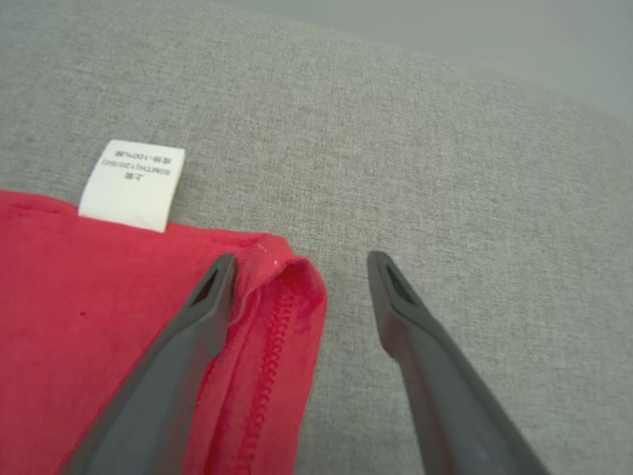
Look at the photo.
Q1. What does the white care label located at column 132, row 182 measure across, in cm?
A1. Around 2.8 centimetres across.

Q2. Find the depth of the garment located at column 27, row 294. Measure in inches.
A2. 3.7 inches or so.

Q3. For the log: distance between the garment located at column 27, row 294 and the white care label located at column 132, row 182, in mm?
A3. Approximately 46 millimetres.

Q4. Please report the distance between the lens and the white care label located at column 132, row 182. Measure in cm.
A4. It's 10.9 centimetres away.

